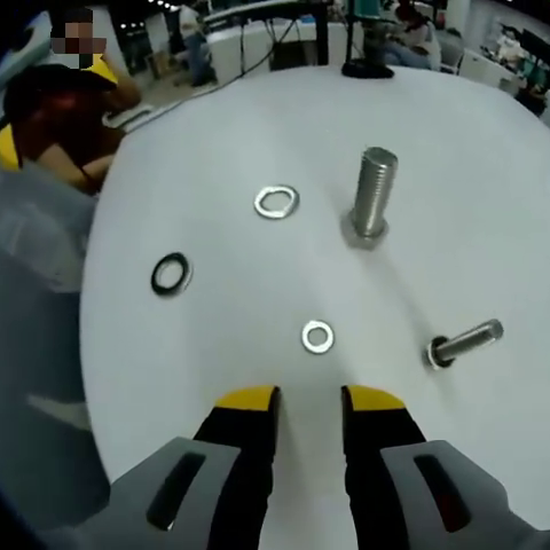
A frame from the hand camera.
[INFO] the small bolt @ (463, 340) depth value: 3.8in.
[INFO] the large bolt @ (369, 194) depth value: 4.9in.
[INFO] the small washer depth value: 5.4in.
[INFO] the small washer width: 0.7in.
